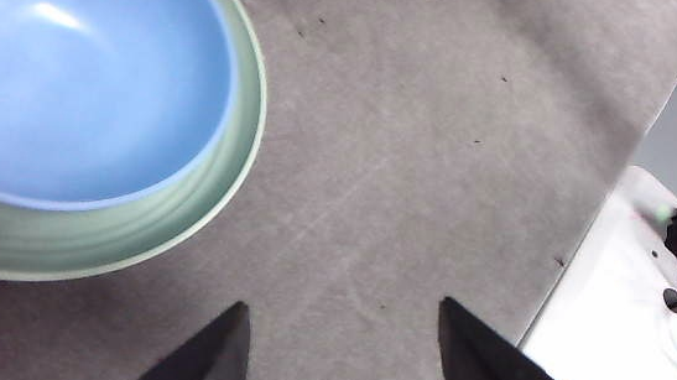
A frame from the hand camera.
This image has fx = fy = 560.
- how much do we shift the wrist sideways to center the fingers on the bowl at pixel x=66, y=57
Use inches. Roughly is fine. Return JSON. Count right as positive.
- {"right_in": -5}
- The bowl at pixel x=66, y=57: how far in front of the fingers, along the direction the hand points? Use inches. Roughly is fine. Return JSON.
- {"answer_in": 7}
